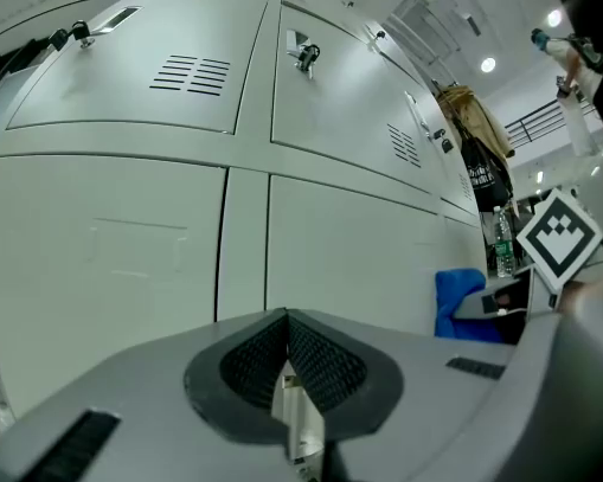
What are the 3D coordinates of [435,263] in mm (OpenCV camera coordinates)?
(182, 34, 217)

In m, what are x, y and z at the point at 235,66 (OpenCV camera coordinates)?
(-0.065, -0.177, 0.125)

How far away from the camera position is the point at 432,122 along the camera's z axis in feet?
1.138

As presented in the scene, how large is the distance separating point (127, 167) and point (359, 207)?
0.620 ft

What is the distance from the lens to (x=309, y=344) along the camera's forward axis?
0.281ft

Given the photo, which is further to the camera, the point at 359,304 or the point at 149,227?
the point at 359,304

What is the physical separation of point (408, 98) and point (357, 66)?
15.7 cm

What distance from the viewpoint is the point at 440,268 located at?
0.729 ft

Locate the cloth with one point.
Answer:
(459, 300)

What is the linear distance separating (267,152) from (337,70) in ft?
0.711

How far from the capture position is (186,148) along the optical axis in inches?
3.93

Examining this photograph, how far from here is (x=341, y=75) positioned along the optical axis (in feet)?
0.660

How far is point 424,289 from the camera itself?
7.75 inches

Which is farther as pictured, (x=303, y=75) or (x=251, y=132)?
(x=303, y=75)

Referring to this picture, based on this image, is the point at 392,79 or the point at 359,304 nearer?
the point at 359,304

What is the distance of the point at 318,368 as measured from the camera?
0.079 meters

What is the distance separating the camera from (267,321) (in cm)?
9.4

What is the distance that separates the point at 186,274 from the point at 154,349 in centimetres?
4.7
